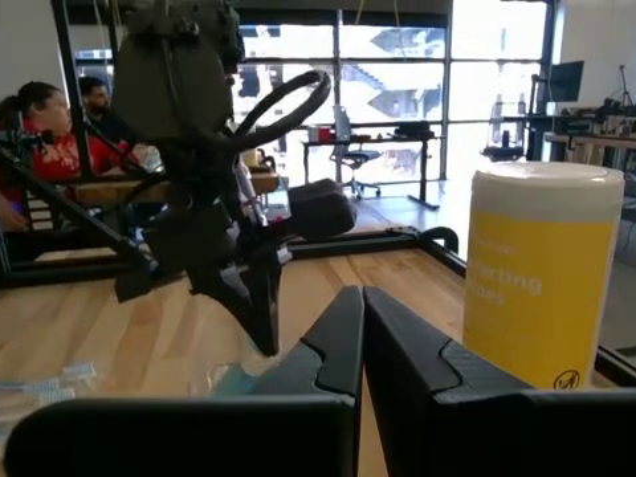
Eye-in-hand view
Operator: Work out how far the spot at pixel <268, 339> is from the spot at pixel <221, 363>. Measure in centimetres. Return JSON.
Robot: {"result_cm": 15.2}
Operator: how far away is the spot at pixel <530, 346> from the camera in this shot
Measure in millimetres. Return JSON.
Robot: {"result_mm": 318}
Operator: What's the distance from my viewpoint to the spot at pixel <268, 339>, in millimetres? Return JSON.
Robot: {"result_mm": 345}
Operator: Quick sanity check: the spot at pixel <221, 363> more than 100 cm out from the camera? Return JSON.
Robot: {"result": false}
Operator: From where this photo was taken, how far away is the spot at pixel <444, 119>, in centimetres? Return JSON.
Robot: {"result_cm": 467.6}
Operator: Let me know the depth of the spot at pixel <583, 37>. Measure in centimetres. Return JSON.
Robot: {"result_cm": 397.8}
